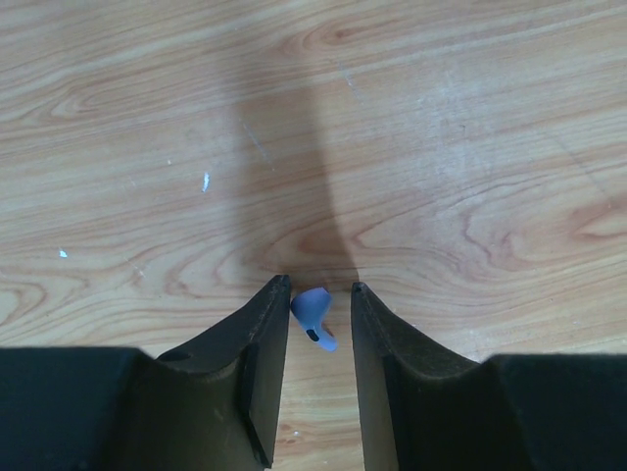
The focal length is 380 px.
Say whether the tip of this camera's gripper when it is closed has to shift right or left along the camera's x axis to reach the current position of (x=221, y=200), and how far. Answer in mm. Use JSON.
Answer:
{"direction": "left", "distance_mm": 34}

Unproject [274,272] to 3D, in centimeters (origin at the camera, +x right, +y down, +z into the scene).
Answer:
(-1.7, 1.3, 14.9)

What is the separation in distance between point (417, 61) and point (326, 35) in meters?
0.028

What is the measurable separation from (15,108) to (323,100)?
97mm

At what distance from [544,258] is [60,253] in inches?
7.31

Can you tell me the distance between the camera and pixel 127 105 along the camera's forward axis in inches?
4.71

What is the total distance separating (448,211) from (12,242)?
0.530 ft

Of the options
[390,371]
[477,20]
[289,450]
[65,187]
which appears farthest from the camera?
[289,450]

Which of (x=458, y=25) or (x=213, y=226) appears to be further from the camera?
(x=213, y=226)

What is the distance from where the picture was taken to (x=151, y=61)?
0.114 m

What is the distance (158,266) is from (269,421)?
0.076 metres

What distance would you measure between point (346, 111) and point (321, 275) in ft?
0.203

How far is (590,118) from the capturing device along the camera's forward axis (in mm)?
124

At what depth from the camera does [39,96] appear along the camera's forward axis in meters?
0.118

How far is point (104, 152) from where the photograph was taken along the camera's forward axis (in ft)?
0.414

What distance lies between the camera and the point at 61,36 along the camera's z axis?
4.35 inches

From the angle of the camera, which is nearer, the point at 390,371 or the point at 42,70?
the point at 390,371

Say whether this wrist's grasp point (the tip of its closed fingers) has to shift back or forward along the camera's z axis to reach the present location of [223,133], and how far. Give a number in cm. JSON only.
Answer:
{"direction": "back", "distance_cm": 2.5}

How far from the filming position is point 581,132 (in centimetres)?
12.6

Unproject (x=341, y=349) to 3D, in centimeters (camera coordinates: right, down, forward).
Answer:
(1.0, 4.8, 16.7)

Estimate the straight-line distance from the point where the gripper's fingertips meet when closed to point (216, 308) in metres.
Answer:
0.043

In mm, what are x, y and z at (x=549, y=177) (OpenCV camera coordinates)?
(80, -22, 133)

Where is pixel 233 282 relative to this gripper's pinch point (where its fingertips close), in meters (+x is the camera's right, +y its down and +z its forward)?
(-0.033, -0.002, 0.001)

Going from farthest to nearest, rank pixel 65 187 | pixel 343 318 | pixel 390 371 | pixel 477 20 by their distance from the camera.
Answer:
pixel 343 318 → pixel 65 187 → pixel 477 20 → pixel 390 371

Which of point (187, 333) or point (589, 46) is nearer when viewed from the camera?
point (589, 46)

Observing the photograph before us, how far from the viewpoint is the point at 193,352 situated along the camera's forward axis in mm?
75

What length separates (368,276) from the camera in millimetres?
150
